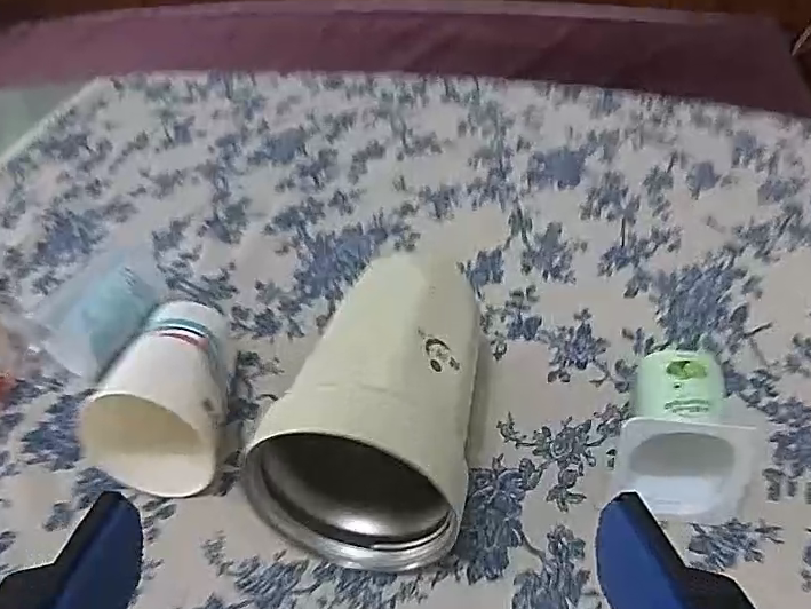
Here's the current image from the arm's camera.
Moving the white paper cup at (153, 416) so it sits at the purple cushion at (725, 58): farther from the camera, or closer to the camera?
Farther.
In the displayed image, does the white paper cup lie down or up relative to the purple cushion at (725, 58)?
Down.
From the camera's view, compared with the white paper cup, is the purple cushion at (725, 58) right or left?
Right.
